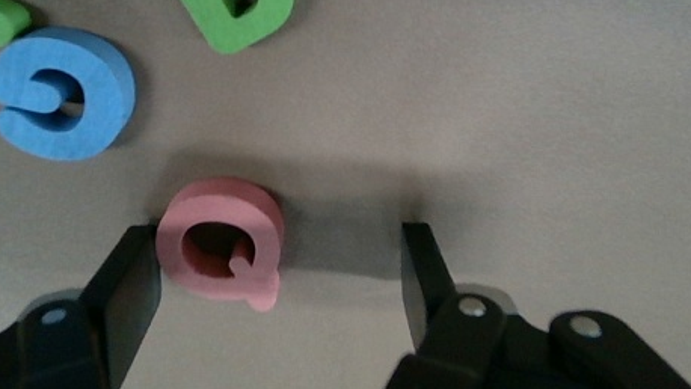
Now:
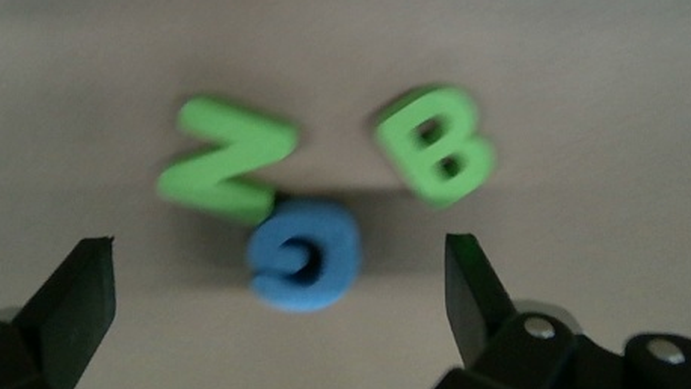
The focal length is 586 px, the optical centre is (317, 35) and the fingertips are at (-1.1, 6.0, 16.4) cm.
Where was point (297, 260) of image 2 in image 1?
[53, 97]
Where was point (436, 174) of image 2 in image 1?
[222, 7]
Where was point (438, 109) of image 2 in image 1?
out of view
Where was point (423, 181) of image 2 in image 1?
[204, 14]
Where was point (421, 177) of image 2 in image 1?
[203, 8]
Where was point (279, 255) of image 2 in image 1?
[31, 88]
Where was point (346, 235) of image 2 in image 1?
[112, 75]
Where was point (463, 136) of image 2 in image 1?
out of view
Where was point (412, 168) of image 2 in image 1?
out of view
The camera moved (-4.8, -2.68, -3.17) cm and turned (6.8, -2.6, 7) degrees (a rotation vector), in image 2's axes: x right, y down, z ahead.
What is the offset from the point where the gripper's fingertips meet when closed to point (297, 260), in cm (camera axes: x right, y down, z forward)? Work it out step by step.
In image 1: (53, 97)
Lens distortion: small
Corrected for the turn = (53, 97) rotated by (-6.8, 2.6, -7) degrees = (92, 197)
Disparity in x = 92 - 297 = -205 px
Pixels from centre = 92 - 317 = -225 px
Depth = (focal length * move right - pixels from centre * move ahead) / disparity = (586 * (-4.8) - (-225) * (-3.17)) / (-205) = (-2812.8 - 713.25) / (-205) = -3526.05 / (-205) = 17.2 cm
Right of the camera = (x - centre x) * depth / focal length = (297 - 317) * 17.2 / 586 = -0.6 cm
Down from the camera = (y - centre y) * depth / focal length = (260 - 35) * 17.2 / 586 = 6.6 cm
Offset = (right, down, depth) - fingertips = (-0.6, 6.6, 17.2) - (-1.1, 6.0, 16.4) = (0.5, 0.6, 0.8) cm
Between the fingers? maybe
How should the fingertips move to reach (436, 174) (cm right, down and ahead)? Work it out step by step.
In image 1: (222, 7)
Lens distortion: small
Corrected for the turn = (222, 7) rotated by (-6.8, 2.6, -7) degrees = (250, 87)
Disparity in x = 250 - 436 = -186 px
Pixels from centre = 250 - 317 = -67 px
Depth = (focal length * move right - pixels from centre * move ahead) / disparity = (586 * (-4.8) - (-67) * (-3.17)) / (-186) = (-2812.8 - 212.39) / (-186) = -3025.19 / (-186) = 16.3 cm
Right of the camera = (x - centre x) * depth / focal length = (436 - 317) * 16.3 / 586 = 3.3 cm
Down from the camera = (y - centre y) * depth / focal length = (174 - 35) * 16.3 / 586 = 3.9 cm
Offset = (right, down, depth) - fingertips = (3.3, 3.9, 16.3) - (-1.1, 6.0, 16.4) = (4.4, -2.1, -0.1) cm
Between the fingers? no
